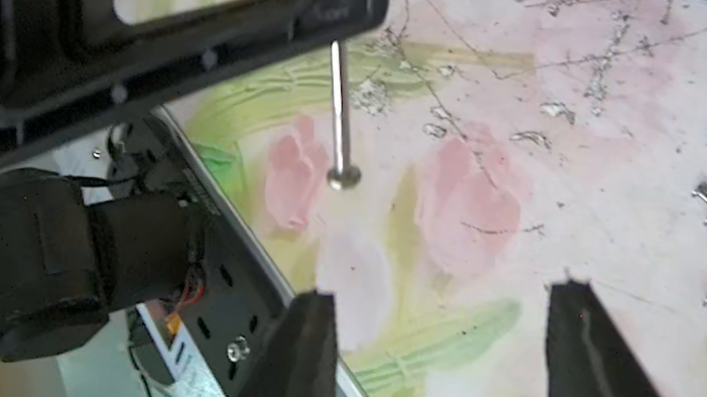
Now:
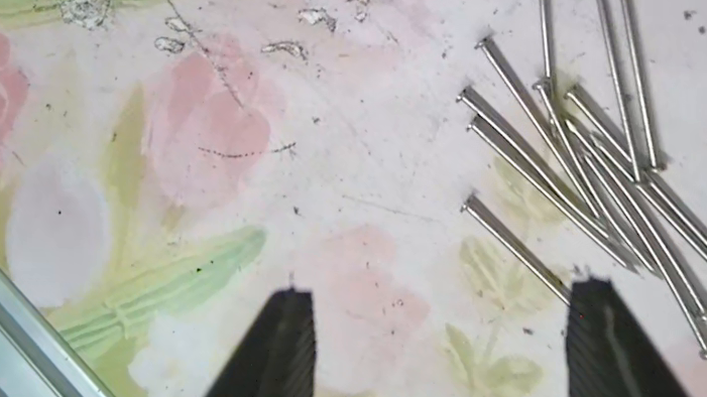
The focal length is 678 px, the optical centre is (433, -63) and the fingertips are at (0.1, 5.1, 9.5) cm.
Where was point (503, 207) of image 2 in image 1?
out of view
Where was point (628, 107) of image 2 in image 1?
out of view
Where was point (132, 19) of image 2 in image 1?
[405, 107]
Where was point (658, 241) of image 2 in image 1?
out of view
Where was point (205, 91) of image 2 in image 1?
[464, 172]
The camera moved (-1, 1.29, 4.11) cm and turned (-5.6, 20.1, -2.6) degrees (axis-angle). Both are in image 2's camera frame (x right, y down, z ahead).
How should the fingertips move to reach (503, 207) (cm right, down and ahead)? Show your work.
Match in image 1: out of view, so can't triangulate
Depth by eye: about 25.3 cm
Right of the camera: about 2.6 cm
Down from the camera: about 9.4 cm
From the fingertips = (right, down, depth) - fingertips = (2.6, 9.4, 25.3) - (0.1, 5.1, 9.5) = (2.5, 4.3, 15.8) cm
Between the fingers? no
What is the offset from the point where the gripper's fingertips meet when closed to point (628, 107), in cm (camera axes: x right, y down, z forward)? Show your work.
Match in image 1: out of view, so can't triangulate
Depth by eye: about 24.1 cm
Right of the camera: about 6.9 cm
Down from the camera: about 5.7 cm
From the fingertips = (right, down, depth) - fingertips = (6.9, 5.7, 24.1) - (0.1, 5.1, 9.5) = (6.8, 0.6, 14.6) cm
Between the fingers? no
